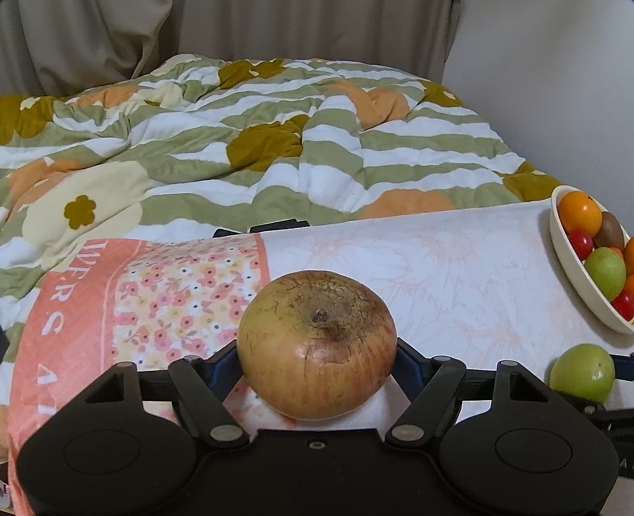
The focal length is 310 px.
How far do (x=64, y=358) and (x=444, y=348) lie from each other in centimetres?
24.5

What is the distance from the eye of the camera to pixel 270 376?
0.110 meters

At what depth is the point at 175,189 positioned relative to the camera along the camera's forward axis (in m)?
0.488

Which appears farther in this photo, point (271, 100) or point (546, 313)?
point (271, 100)

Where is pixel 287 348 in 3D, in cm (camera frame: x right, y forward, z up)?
(-1.1, 10.9, -3.3)

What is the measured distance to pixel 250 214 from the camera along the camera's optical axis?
1.438ft

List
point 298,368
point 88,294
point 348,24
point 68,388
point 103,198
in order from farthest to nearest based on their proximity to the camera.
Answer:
point 348,24 → point 103,198 → point 88,294 → point 68,388 → point 298,368

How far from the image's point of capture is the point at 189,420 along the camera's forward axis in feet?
0.217

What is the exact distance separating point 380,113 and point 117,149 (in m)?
0.636

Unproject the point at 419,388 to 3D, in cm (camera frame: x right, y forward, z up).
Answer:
(3.9, 10.6, -4.9)

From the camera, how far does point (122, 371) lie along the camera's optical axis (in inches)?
3.25

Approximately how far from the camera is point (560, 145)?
66.3cm

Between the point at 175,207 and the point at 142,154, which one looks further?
the point at 142,154

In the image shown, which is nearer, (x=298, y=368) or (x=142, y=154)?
(x=298, y=368)

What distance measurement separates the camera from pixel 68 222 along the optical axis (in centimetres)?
40.6

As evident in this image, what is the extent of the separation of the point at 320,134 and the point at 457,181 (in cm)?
27.3

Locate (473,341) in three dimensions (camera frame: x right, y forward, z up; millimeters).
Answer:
(105, 183, -55)

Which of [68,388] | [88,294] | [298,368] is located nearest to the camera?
[298,368]

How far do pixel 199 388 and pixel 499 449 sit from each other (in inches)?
3.17

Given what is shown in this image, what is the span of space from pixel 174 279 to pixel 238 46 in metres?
1.171

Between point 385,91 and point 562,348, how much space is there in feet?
2.601

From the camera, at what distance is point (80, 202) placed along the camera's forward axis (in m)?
0.423

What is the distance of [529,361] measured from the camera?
0.574 ft
